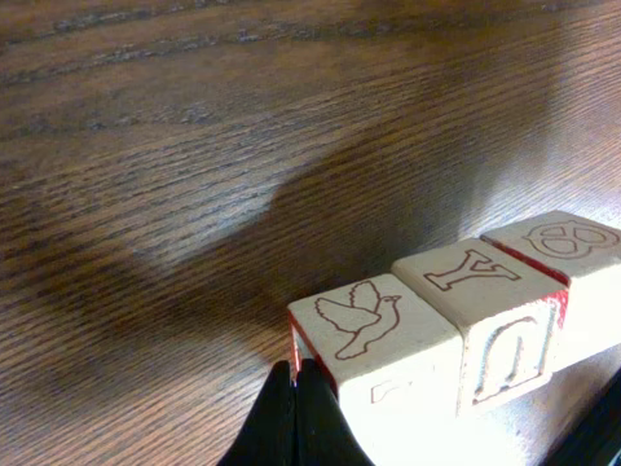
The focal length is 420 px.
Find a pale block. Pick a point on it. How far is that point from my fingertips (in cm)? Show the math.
Where the fingertips would meet: at (295, 382), depth ≈ 9.5 cm
Pale block: at (489, 293), depth ≈ 9.5 cm
Forward = object depth - fingertip depth = 9.5 - 9.5 = 0.0 cm
Right of the fingertips ≈ 4.4 cm
Down from the fingertips ≈ -2.0 cm
Total distance = √(forward² + right² + down²) = √(0.0² + 4.4² + (-2.0)²) = 4.8 cm
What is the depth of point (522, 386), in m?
0.103
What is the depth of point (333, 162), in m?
0.101
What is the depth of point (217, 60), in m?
0.078
